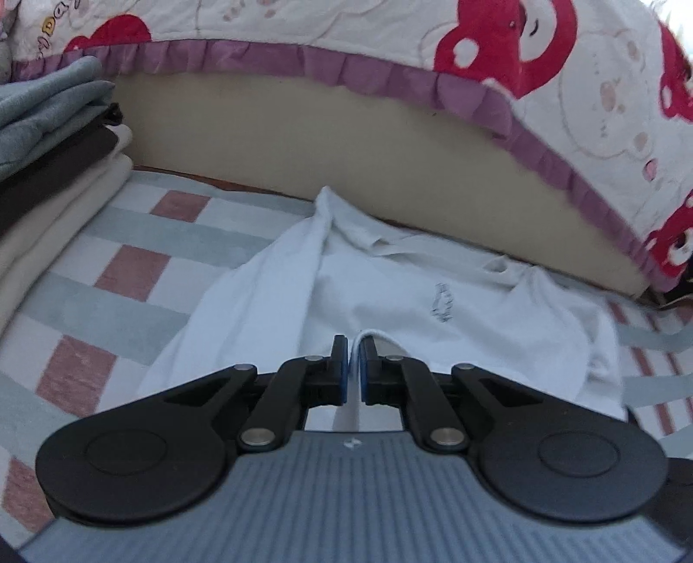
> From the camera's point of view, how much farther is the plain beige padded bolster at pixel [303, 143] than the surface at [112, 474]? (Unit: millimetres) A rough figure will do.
354 mm.
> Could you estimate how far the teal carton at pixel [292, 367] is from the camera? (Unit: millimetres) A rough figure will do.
Can't see any teal carton.
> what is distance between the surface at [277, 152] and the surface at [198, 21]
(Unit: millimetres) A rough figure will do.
226 mm.
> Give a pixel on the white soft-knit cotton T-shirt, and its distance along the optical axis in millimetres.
[390, 295], 366 mm
